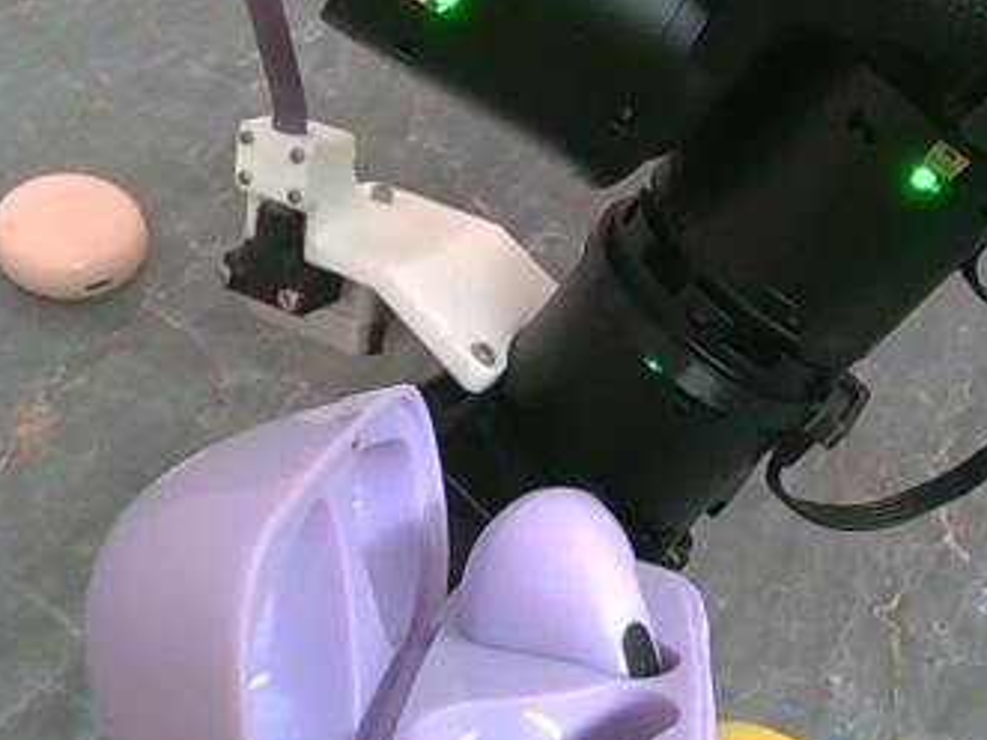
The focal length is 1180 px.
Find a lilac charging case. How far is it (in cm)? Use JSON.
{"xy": [293, 690], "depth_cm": 6.9}
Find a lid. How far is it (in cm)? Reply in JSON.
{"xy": [266, 586], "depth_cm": 6.2}
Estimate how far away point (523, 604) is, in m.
0.080
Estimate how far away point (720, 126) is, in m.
0.215
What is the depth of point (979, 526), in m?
0.423
